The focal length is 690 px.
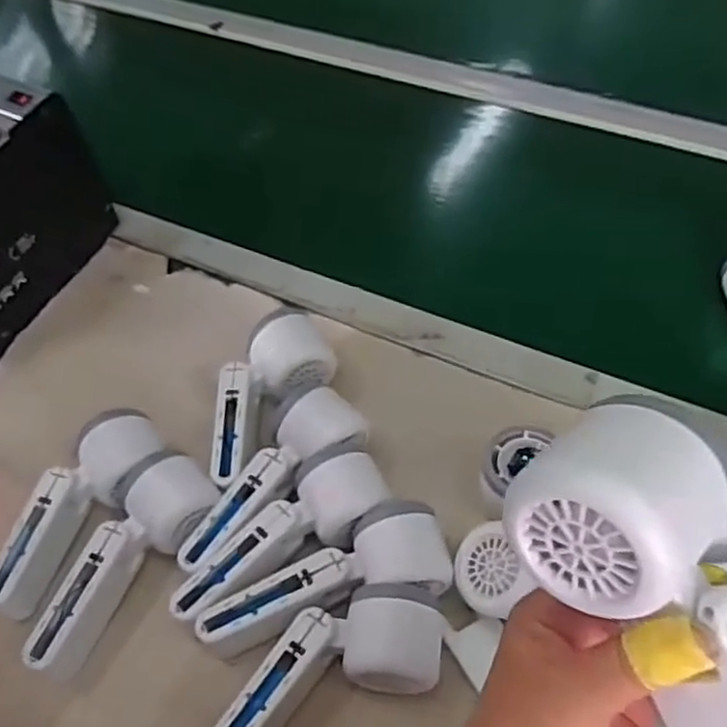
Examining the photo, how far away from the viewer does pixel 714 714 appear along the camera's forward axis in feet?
0.716

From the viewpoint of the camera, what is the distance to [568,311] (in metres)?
0.668

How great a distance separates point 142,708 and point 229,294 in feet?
1.131

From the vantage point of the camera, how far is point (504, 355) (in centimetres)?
57.7

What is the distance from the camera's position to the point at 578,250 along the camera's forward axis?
0.788 m

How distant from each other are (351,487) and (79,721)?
234mm

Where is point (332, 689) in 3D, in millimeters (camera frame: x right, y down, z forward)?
(-21, 210, 415)

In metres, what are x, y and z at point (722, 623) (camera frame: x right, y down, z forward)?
(0.111, 0.083, 0.212)

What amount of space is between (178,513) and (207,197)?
52.7 centimetres

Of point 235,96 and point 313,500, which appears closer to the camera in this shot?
point 313,500

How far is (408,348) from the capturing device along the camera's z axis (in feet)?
1.888

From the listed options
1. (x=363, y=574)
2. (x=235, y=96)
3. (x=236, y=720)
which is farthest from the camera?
(x=235, y=96)

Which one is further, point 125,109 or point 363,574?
point 125,109

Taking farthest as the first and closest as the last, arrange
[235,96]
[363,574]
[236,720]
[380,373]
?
[235,96] > [380,373] > [363,574] > [236,720]

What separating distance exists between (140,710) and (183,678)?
3.3 cm

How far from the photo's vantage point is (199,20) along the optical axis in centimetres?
87.9

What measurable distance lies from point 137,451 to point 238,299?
17.5 centimetres

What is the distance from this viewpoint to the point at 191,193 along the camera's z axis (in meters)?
0.878

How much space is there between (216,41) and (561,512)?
2.711 feet

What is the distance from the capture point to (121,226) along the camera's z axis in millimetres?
667

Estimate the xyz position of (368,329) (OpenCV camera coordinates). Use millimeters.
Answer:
(1, -23, 586)

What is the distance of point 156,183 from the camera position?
2.873ft

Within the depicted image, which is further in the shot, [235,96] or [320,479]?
[235,96]
